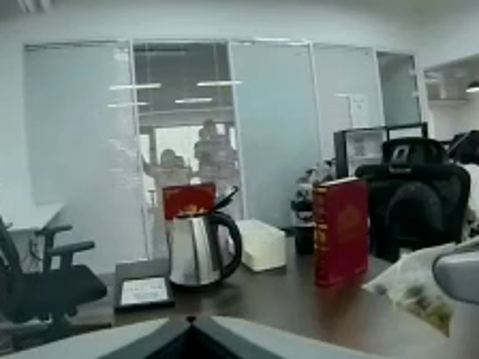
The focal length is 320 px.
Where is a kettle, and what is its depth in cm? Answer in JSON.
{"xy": [197, 263], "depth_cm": 85.2}
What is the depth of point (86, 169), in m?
3.101
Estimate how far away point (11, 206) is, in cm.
272.5
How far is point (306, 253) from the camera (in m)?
1.055
